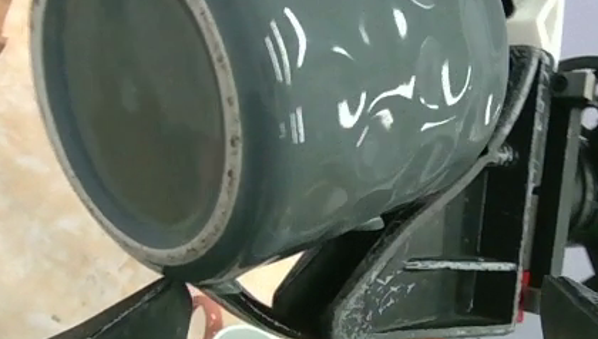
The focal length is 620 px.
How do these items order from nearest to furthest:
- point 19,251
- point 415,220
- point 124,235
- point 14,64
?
1. point 124,235
2. point 415,220
3. point 19,251
4. point 14,64

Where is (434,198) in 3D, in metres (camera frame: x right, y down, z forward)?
(0.043, 0.009, 0.192)

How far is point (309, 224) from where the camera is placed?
0.425 feet

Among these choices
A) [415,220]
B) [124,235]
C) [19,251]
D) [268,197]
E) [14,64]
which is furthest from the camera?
[14,64]

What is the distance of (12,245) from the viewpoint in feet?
1.509

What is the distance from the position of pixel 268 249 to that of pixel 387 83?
4.3 centimetres

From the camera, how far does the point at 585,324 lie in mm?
113

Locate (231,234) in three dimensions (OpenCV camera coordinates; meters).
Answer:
(-0.013, 0.013, 0.122)

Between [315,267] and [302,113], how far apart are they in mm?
82

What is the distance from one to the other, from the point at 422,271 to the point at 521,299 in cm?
4.6

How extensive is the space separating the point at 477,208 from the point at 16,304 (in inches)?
13.70

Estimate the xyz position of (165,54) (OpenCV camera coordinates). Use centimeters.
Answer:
(-2.5, -2.2, 12.3)

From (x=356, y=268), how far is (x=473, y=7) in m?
0.081

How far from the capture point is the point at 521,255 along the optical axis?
0.687ft

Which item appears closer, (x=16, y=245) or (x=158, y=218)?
(x=158, y=218)

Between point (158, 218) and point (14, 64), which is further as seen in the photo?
point (14, 64)

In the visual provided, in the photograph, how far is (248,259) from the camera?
0.127 meters

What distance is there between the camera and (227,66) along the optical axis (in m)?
0.112

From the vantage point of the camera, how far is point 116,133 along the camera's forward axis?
5.47 inches

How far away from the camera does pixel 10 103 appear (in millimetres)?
537

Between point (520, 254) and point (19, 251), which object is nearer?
point (520, 254)

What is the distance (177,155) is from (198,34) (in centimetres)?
2.6

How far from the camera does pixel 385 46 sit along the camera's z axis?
0.129 meters
